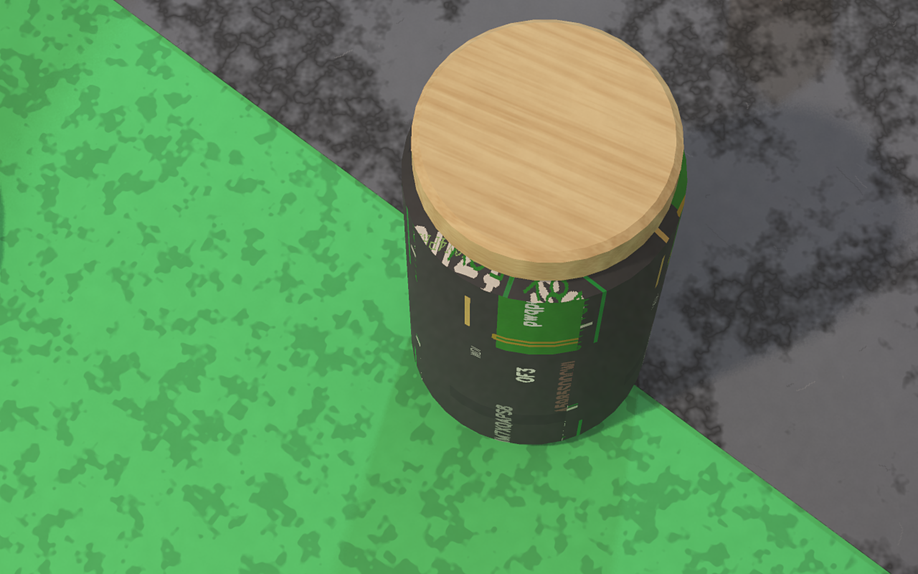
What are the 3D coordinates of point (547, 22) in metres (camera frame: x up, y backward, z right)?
(0.066, -0.470, 0.022)

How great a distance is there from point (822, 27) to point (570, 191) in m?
0.210

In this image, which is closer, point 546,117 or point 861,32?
point 546,117

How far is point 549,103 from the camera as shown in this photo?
18.17 inches

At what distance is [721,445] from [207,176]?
7.27 inches

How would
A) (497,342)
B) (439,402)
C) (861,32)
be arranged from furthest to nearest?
(861,32)
(439,402)
(497,342)

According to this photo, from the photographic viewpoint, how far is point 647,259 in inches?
18.37

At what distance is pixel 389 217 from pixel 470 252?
0.491 feet

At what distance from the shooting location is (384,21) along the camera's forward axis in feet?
2.067

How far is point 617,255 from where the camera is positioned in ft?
1.491

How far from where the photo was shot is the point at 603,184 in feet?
1.487

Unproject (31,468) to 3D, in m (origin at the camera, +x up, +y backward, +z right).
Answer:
(-0.055, -0.571, -0.129)

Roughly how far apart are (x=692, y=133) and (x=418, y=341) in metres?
0.127

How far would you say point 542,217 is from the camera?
0.450 metres

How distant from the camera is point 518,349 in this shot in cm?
49.4

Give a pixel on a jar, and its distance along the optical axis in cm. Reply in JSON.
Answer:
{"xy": [538, 227], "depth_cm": 44.9}

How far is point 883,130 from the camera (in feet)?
2.016

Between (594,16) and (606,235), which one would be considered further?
(594,16)
